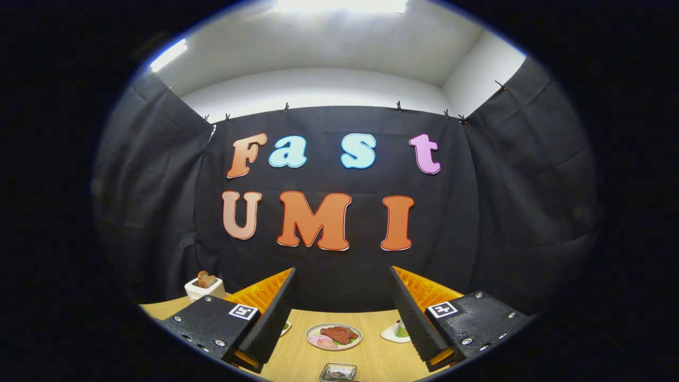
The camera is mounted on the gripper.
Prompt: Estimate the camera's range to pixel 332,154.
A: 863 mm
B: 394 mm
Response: A

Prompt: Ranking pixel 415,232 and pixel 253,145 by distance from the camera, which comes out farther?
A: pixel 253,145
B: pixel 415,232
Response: A

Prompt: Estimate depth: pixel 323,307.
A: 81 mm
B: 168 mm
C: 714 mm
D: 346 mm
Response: C

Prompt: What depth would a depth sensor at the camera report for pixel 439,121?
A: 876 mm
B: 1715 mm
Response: A

